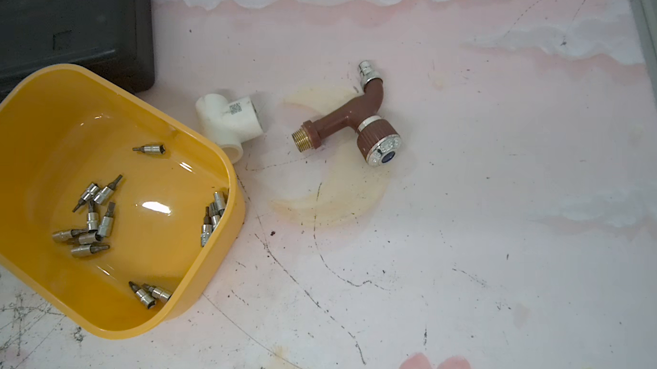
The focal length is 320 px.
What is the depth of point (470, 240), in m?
0.305
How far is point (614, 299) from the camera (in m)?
0.285
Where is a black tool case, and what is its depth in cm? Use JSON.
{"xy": [21, 17], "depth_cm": 32.0}
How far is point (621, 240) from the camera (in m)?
0.298
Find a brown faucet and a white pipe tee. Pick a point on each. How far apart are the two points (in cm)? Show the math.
Brown faucet: at (351, 120), depth ~ 32.0 cm
White pipe tee: at (230, 121), depth ~ 31.1 cm
Difference in the image plane ~ 11.7 cm
Depth difference = 32.0 - 31.1 = 0.9 cm
Distance = sqrt(difference in the image plane**2 + depth difference**2) = sqrt(11.7**2 + 0.9**2) = 11.7 cm
